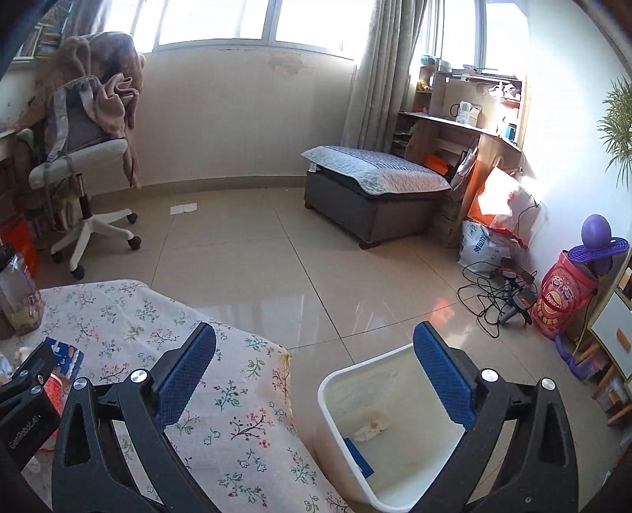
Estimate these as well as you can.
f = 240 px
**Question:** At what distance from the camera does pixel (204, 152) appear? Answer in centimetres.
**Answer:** Approximately 140.6 cm.

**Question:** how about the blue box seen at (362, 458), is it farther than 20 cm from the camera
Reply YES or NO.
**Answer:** YES.

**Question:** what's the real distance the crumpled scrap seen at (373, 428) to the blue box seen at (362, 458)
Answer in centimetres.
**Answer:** Approximately 8.2 cm.

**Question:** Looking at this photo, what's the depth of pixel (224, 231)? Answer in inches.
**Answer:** Approximately 43.4 in.

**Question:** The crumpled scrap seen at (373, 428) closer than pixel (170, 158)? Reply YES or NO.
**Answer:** YES.

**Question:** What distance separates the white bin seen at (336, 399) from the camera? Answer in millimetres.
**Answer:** Approximately 329 mm.

